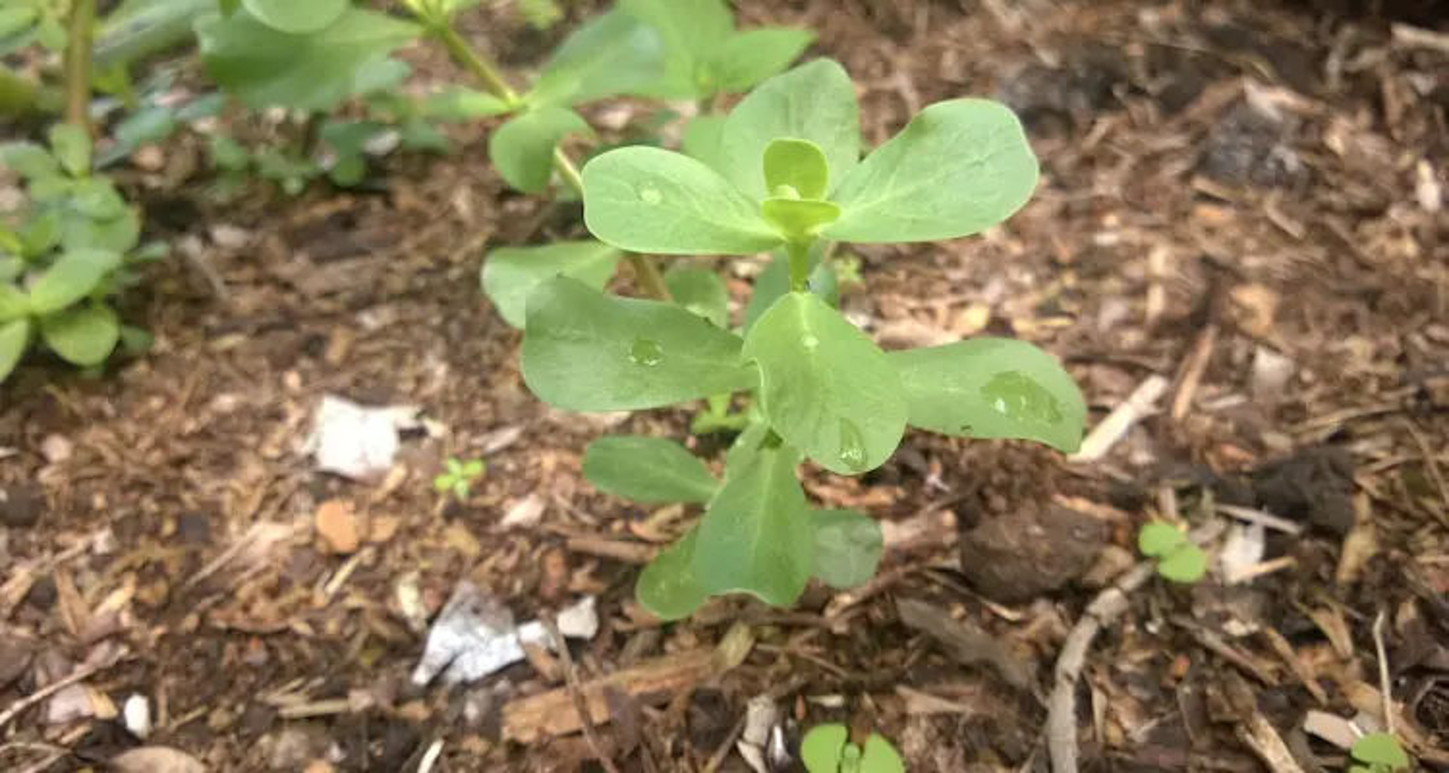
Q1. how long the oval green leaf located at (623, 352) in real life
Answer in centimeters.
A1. Looks like 2.5 cm.

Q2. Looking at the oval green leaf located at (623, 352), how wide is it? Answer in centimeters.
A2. 1.2 cm, roughly.

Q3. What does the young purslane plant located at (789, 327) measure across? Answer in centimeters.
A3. About 5.9 cm.

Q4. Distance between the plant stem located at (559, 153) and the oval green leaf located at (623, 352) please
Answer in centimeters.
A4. approx 5.4 cm

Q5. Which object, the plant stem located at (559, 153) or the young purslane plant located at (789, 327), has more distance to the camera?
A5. That's the plant stem.

